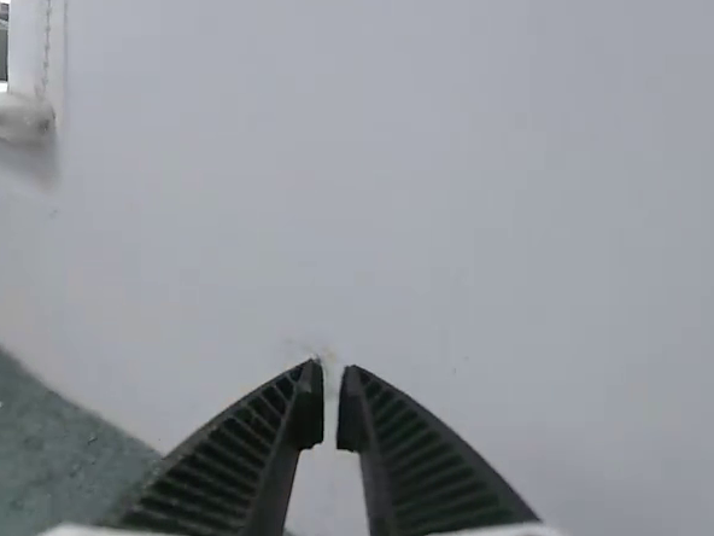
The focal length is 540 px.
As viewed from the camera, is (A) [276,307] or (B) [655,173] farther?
(A) [276,307]

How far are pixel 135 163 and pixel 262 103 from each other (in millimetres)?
134

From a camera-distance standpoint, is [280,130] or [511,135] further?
[280,130]

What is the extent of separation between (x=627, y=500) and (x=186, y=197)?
0.362 m

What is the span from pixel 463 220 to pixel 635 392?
0.446 feet

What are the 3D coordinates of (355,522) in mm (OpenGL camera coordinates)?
(-1, -198, -425)

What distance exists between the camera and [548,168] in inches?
11.59

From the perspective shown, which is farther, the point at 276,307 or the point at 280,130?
the point at 276,307

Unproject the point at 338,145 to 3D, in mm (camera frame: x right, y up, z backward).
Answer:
(-12, 79, -351)

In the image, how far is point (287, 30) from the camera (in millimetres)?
342

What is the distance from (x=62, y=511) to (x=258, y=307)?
0.237m

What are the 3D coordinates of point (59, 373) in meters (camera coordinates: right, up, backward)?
(-0.307, -0.109, -0.570)

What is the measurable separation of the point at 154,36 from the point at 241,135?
9.7cm

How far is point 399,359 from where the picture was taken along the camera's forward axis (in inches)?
14.61

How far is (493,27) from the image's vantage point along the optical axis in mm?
289

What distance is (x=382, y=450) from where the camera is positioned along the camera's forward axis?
3.82 inches

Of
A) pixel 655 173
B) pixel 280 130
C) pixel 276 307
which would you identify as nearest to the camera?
pixel 655 173

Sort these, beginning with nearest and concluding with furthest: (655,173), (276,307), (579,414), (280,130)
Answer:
(655,173) → (579,414) → (280,130) → (276,307)

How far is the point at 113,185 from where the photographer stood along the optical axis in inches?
17.87

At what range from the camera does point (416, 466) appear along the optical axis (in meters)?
0.092

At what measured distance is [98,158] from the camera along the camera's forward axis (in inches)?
17.84

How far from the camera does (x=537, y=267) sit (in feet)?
1.022

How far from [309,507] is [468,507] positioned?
398mm
